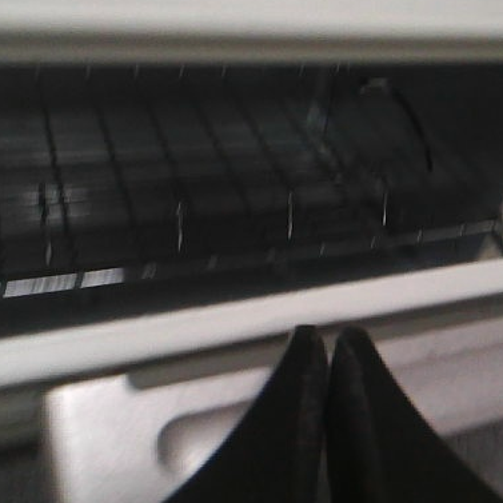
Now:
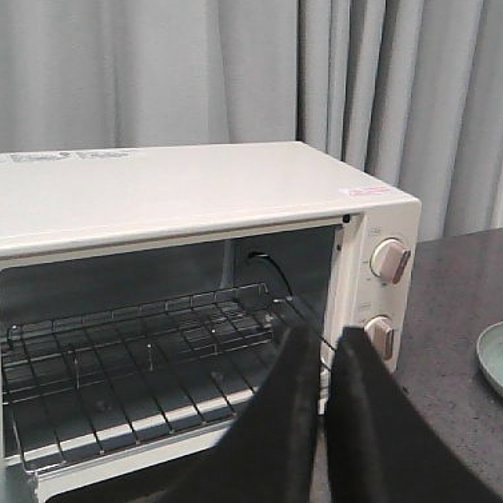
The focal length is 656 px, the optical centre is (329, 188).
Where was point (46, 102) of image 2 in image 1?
out of view
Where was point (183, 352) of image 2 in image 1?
[235, 234]
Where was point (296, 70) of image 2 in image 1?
out of view
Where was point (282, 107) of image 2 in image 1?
out of view
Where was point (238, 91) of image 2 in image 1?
out of view
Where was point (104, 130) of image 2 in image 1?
out of view
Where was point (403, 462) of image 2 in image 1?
on the gripper
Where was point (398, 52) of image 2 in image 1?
out of view
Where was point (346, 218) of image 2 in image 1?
out of view
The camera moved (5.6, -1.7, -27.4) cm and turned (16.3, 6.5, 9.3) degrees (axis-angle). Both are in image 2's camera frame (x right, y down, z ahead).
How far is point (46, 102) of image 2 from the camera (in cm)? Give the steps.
In image 1: out of view, so can't triangulate
Depth by eye ≈ 67.5 cm
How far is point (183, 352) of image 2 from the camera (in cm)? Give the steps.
In image 1: (235, 234)
Lens distortion: small
Corrected for the turn = (235, 234) rotated by (-16.3, -6.5, -9.3) degrees = (174, 457)
Parallax in y = 457 − 352 = 105 px
Pixels from centre = 457 − 188 = 269 px
Depth = (focal length × move down − pixels from centre × move ahead) / parallax = (656 × (-1.7) − 269 × (-27.4)) / 105 = (-1115.2 − (-7370.6)) / 105 = 6255.4 / 105 = 59.6 cm
